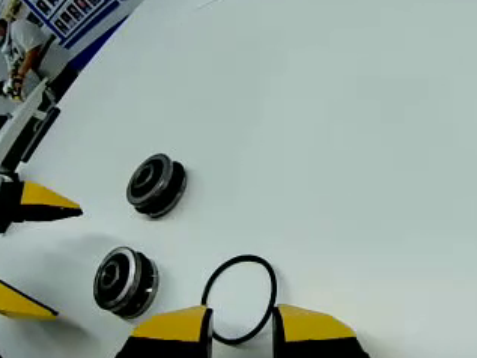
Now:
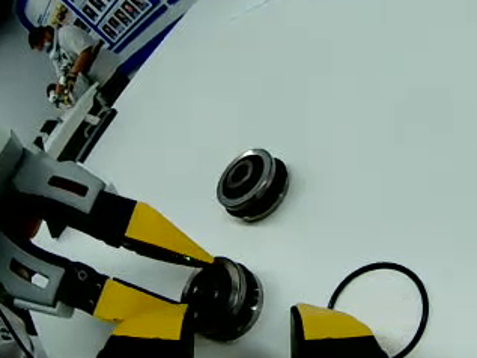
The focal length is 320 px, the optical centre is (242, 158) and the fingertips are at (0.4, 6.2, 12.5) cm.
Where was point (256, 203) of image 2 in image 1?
[156, 201]
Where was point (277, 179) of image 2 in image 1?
[174, 180]
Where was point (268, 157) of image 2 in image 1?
[167, 160]
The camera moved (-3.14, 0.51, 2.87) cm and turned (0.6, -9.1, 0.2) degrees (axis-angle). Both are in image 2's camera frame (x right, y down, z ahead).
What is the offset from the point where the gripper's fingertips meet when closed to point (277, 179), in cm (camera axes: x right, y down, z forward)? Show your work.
Match in image 1: (174, 180)
Lens distortion: small
Corrected for the turn = (174, 180) rotated by (-0.6, 9.1, -0.2) degrees = (226, 183)
Shift in x = 226 - 277 = -51 px
Pixels from centre = 226 - 242 = -16 px
Depth = (focal length * move right - pixels from centre * move ahead) / shift = (320 * (-3.14) - (-16) * 2.87) / (-51) = (-1004.8 - (-45.92)) / (-51) = -958.88 / (-51) = 18.8 cm
Right of the camera = (x - centre x) * depth / focal length = (277 - 242) * 18.8 / 320 = 2.1 cm
Down from the camera = (y - centre y) * depth / focal length = (179 - 158) * 18.8 / 320 = 1.2 cm
From the fingertips = (right, down, depth) - fingertips = (2.1, 1.2, 18.8) - (0.4, 6.2, 12.5) = (1.7, -5.0, 6.3) cm
Is that point where the fingertips would close? no
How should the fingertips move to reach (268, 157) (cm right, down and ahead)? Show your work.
Match in image 1: (167, 160)
Lens distortion: small
Corrected for the turn = (167, 160) rotated by (-0.6, 9.1, -0.2) degrees = (219, 163)
Shift in x = 219 - 268 = -49 px
Pixels from centre = 219 - 242 = -23 px
Depth = (focal length * move right - pixels from centre * move ahead) / shift = (320 * (-3.14) - (-23) * 2.87) / (-49) = (-1004.8 - (-66.01)) / (-49) = -938.79 / (-49) = 19.2 cm
Right of the camera = (x - centre x) * depth / focal length = (268 - 242) * 19.2 / 320 = 1.6 cm
Down from the camera = (y - centre y) * depth / focal length = (157 - 158) * 19.2 / 320 = -0.1 cm
From the fingertips = (right, down, depth) - fingertips = (1.6, -0.1, 19.2) - (0.4, 6.2, 12.5) = (1.2, -6.3, 6.7) cm
Is that point where the fingertips would close? no
